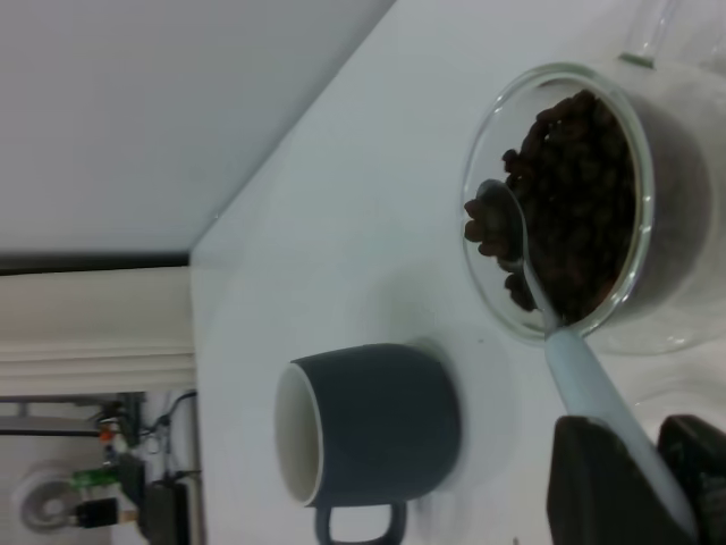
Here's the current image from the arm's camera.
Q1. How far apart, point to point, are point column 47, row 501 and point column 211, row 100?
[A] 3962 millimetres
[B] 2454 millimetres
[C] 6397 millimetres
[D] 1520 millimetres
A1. B

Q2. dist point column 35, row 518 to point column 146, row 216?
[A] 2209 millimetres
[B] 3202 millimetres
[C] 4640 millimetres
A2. A

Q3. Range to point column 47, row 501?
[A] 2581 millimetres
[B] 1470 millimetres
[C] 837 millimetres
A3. A

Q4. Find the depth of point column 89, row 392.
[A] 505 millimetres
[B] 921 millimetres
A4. B

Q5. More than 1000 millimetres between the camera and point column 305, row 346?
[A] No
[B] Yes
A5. A

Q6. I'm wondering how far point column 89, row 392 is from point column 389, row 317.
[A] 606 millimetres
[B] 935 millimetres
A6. A

